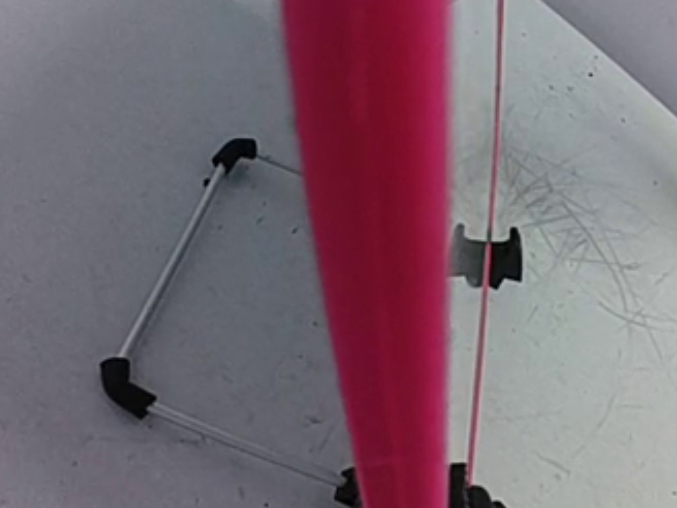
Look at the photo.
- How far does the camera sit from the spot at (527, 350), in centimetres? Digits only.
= 37.2
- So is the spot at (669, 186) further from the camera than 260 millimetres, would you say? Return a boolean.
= True
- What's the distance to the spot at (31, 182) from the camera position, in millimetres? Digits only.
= 297
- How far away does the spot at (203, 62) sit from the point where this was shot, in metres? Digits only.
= 0.394
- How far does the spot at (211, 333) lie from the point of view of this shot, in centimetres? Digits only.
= 29.4
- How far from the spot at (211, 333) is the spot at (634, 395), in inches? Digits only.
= 9.7
